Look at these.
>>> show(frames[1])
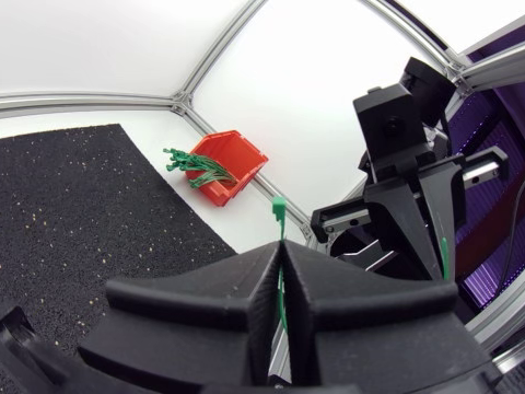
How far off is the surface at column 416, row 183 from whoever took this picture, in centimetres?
14.9
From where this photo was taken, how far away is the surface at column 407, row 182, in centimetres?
15.1
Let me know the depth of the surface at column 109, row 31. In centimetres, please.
41.2
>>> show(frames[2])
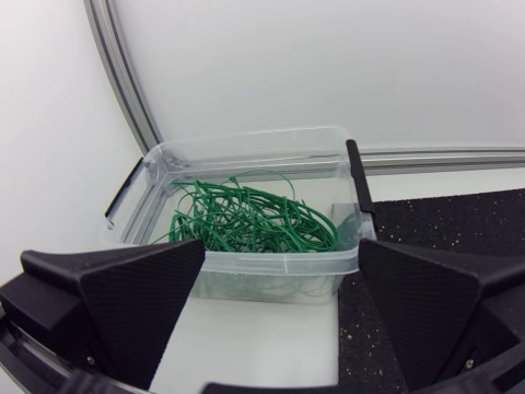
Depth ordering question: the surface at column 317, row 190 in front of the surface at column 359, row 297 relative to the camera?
No.
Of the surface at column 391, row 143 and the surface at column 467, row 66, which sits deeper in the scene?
surface at column 391, row 143
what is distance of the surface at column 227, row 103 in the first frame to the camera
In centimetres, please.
84.7
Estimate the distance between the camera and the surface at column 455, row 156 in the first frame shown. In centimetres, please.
13.5
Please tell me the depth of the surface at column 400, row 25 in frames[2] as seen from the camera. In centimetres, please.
28.6
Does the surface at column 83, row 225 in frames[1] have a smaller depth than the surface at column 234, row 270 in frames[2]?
No.
